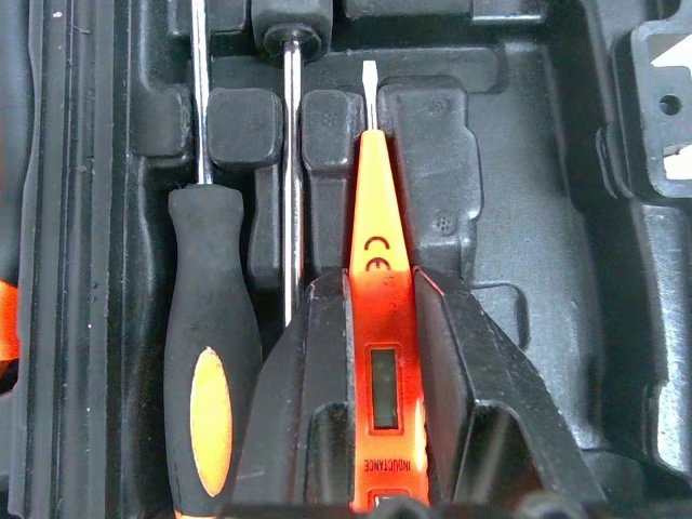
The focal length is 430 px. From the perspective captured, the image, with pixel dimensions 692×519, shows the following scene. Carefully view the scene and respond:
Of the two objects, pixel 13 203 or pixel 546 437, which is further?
pixel 13 203

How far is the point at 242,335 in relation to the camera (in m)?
0.102

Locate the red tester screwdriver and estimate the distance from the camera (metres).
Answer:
(374, 315), 0.097 metres

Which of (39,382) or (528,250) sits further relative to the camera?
(528,250)

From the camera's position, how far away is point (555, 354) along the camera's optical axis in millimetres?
116

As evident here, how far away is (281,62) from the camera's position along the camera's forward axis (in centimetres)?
12.3

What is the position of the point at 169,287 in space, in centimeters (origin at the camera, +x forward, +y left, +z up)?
(10.6, 4.4, -0.7)

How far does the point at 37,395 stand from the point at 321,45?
0.361 ft

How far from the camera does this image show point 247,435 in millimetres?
59

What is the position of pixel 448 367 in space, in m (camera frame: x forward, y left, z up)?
(0.071, -0.017, -0.018)

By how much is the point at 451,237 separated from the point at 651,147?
51 millimetres

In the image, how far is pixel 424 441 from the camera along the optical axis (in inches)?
3.69

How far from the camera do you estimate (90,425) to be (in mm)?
94

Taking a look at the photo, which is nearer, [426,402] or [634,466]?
[426,402]

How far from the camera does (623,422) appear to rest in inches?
4.24

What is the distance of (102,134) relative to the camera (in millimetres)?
100

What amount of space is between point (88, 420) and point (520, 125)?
134 millimetres

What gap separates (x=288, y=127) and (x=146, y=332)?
61 mm
